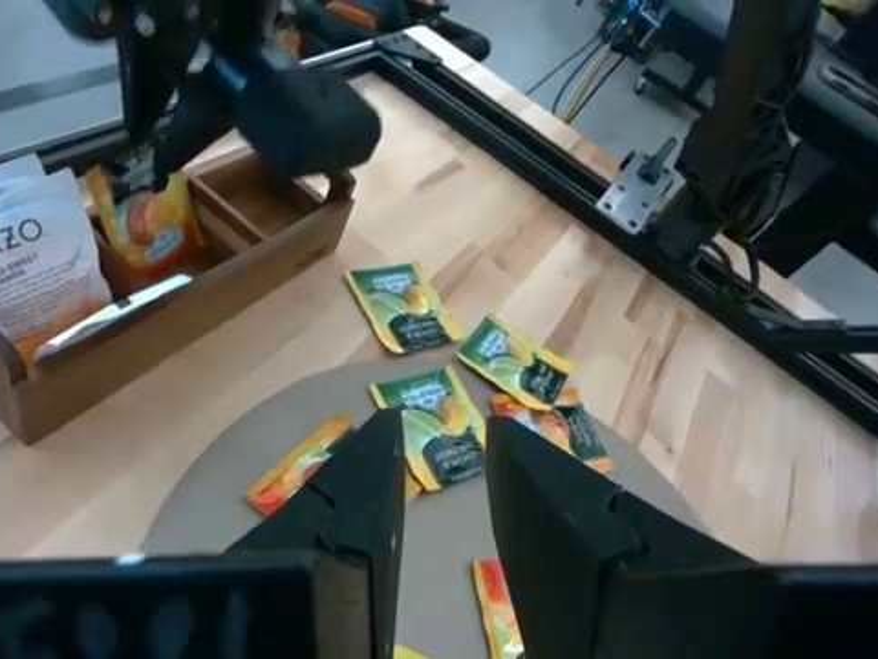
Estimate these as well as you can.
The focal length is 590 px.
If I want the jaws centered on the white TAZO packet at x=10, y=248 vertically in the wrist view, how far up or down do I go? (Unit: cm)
up 0.3

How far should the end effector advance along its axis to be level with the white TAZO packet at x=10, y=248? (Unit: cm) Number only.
15.8

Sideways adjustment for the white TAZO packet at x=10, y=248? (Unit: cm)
left 18.1

